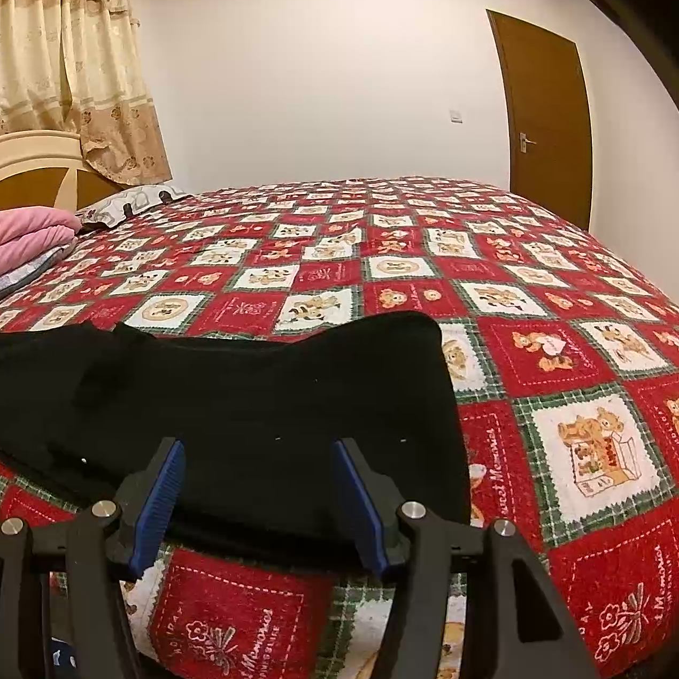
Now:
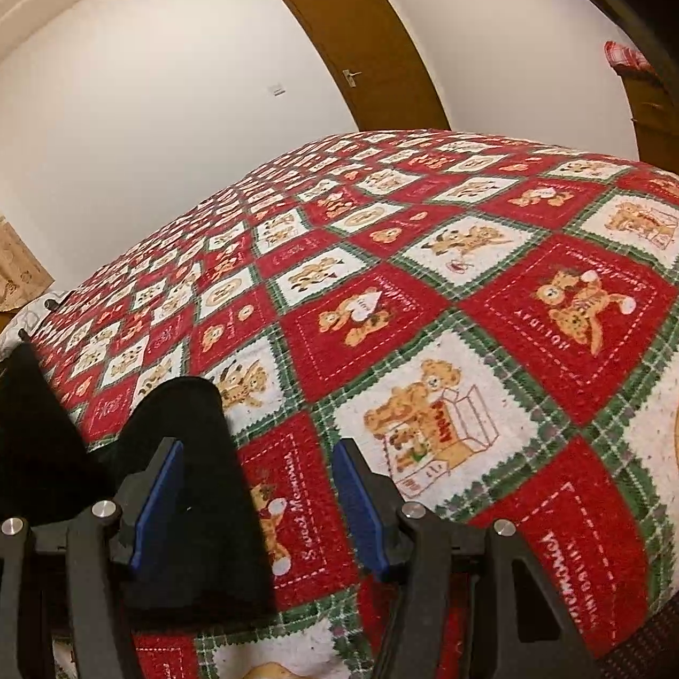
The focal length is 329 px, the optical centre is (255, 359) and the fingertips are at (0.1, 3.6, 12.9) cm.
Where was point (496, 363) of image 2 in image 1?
[642, 431]
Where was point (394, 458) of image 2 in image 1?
[577, 465]
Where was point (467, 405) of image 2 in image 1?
[626, 447]
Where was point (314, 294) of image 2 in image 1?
[505, 314]
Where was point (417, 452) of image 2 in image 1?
[593, 466]
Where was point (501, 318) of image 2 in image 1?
[646, 406]
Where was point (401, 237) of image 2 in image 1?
[574, 310]
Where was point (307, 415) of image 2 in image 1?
[509, 405]
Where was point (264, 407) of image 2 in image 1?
[466, 382]
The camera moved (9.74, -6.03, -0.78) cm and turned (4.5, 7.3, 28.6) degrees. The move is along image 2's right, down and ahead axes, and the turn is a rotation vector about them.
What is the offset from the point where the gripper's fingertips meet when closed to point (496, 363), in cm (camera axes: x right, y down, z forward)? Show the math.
Match in image 1: (642, 431)
Lens distortion: too large to triangulate
Depth ≈ 11.0 cm
Right of the camera ≈ 10.1 cm
Down from the camera ≈ 0.2 cm
From the fingertips = (right, down, depth) − fingertips = (10.1, 0.2, 11.0) − (0.1, 3.6, 12.9) = (10.0, -3.4, -1.9) cm
Is that point where the fingertips would close? no
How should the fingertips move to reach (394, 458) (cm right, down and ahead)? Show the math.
Match in image 1: (577, 465)
Lens distortion: too large to triangulate
Depth ≈ 12.0 cm
Right of the camera ≈ 5.6 cm
Down from the camera ≈ 4.0 cm
From the fingertips = (right, down, depth) − fingertips = (5.6, 4.0, 12.0) − (0.1, 3.6, 12.9) = (5.5, 0.4, -0.9) cm
Is that point where the fingertips would close? no
